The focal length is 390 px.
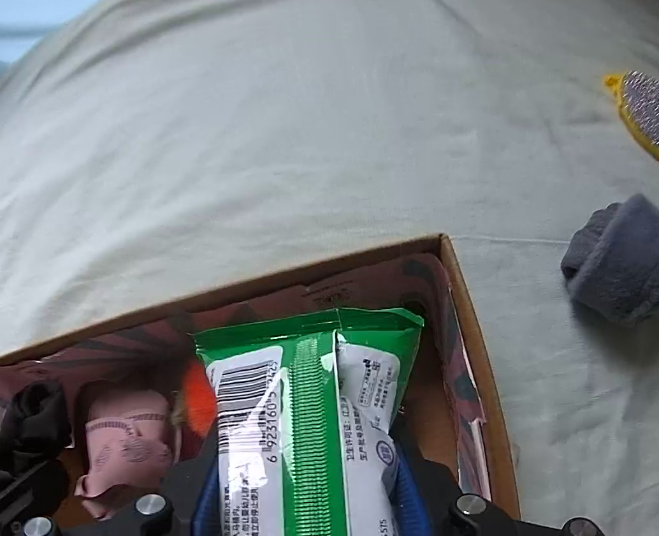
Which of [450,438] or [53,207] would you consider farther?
[53,207]

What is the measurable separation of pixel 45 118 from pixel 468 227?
0.516 meters

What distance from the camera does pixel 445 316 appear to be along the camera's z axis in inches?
7.48

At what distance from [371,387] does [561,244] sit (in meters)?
0.212

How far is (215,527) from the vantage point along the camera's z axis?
0.241 ft

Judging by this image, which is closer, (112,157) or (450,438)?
(450,438)

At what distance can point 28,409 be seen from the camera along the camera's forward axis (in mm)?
118

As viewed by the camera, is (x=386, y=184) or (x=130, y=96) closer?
(x=386, y=184)

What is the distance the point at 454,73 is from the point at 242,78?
0.622 ft

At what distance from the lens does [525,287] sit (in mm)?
241

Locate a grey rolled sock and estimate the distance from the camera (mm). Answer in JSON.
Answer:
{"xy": [626, 260], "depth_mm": 175}

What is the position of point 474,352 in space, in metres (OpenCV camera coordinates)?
(0.060, 0.033, 0.152)

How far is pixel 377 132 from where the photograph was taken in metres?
0.293

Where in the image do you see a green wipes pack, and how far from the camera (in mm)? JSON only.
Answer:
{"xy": [307, 470], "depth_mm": 85}

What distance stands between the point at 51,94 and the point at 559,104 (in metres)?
0.594

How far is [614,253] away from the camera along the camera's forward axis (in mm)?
180

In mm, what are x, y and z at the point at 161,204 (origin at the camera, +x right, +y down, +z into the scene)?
(-141, -58, 311)

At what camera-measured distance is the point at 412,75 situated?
303 mm

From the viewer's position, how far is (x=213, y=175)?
1.013ft
